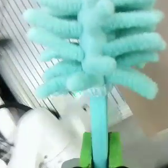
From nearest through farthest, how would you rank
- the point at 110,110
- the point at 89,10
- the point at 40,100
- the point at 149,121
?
1. the point at 89,10
2. the point at 149,121
3. the point at 110,110
4. the point at 40,100

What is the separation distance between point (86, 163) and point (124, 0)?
9.0 centimetres

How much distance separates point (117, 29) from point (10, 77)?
915mm

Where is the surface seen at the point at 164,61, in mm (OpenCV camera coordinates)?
(244, -71, 570)

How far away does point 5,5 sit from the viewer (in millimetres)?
849

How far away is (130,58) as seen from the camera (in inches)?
3.87

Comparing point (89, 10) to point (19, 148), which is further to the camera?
point (19, 148)

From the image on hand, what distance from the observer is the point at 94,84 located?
99mm

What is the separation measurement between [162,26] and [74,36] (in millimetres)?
527

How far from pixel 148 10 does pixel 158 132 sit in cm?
62.3

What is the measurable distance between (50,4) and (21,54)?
833 millimetres

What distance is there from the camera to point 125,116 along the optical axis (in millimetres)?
810

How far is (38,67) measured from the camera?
34.49 inches

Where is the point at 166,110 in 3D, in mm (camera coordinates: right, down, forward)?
(267, 85, 608)

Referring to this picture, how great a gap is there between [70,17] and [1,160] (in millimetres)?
1084

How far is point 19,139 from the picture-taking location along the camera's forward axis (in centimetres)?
47.1

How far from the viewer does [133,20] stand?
0.297 ft

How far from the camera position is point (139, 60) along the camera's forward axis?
99 millimetres

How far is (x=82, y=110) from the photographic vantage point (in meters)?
0.665

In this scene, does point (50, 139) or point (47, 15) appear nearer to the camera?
point (47, 15)

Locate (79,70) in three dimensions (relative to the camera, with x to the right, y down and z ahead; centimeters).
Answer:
(-0.3, -0.7, 10.2)

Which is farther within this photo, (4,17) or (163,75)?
(4,17)

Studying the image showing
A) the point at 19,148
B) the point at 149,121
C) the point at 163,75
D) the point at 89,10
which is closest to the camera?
the point at 89,10
